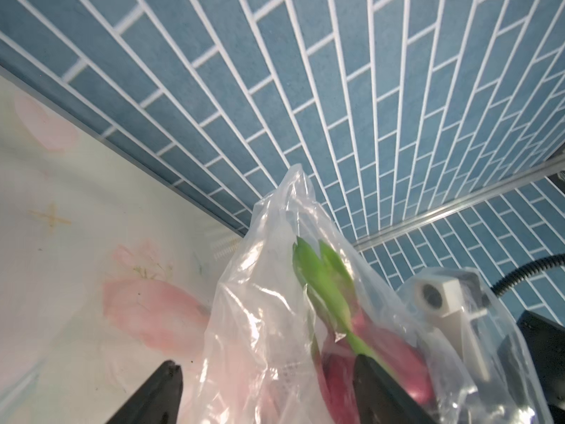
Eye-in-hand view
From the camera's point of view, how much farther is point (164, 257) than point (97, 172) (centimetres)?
Estimated 4.1 cm.
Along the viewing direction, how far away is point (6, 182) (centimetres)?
Its depth is about 17.1 cm.
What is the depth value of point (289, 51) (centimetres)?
Close to 28.7 cm.
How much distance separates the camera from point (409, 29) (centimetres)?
Estimated at 31.5 cm.
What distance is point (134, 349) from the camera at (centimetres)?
Roughly 20.7 cm from the viewpoint.
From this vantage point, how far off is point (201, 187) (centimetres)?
42.5 cm or so.
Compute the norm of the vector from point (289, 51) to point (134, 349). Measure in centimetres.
Roughly 33.8 cm in a straight line.
